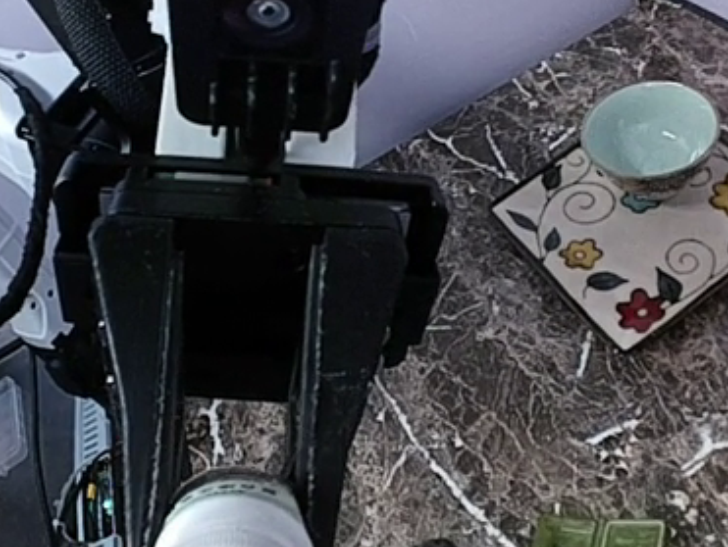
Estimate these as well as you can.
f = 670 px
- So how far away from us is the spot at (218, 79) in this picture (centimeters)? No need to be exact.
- 12 cm
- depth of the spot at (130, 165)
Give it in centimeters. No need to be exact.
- 16 cm
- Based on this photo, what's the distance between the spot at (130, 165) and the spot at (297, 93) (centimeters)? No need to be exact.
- 6 cm
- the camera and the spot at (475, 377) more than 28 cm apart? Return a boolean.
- True
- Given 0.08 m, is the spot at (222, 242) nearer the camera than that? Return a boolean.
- False
